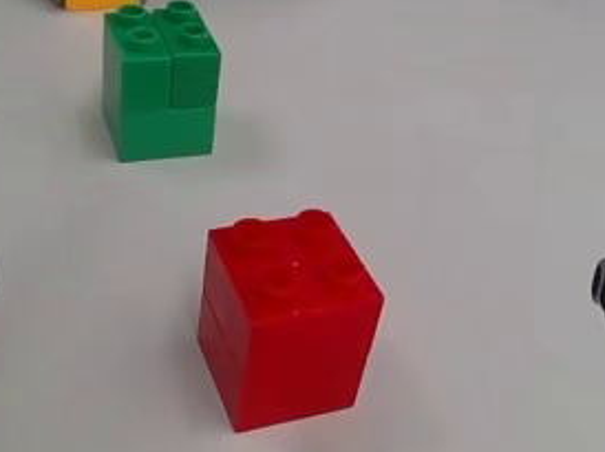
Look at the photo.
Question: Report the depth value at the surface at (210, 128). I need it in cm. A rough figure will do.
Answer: 27 centimetres.

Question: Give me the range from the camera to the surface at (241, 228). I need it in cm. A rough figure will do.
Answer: 19 centimetres.

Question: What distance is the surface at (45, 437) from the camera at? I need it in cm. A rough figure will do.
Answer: 19 centimetres.

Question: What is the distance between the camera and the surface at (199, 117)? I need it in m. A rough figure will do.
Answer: 0.26 metres.

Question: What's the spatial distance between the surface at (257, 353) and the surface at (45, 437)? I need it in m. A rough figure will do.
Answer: 0.05 metres.

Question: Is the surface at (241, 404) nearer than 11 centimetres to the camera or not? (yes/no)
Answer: No.

